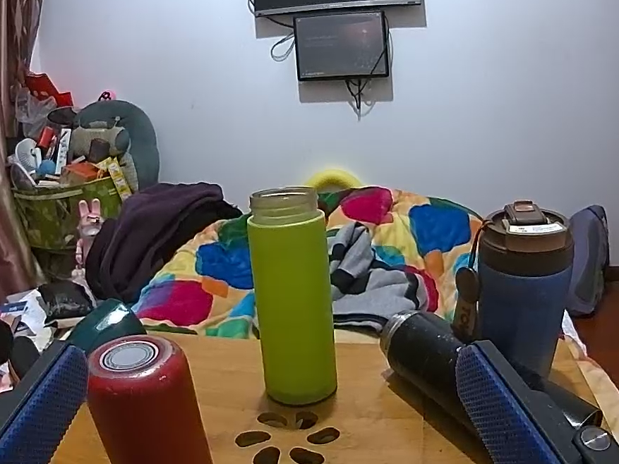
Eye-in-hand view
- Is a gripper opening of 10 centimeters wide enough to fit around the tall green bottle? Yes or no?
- yes
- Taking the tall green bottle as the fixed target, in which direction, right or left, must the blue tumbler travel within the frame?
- left
